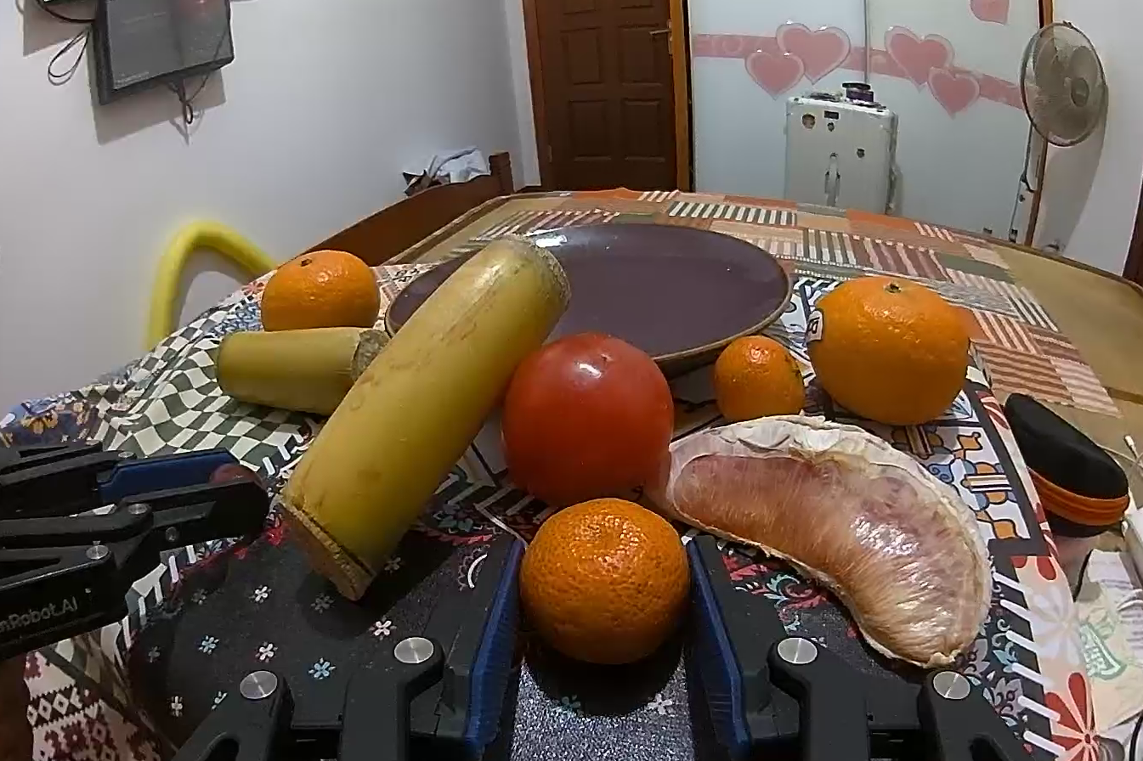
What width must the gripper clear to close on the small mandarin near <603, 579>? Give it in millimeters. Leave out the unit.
35
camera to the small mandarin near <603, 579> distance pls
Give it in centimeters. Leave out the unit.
9.8
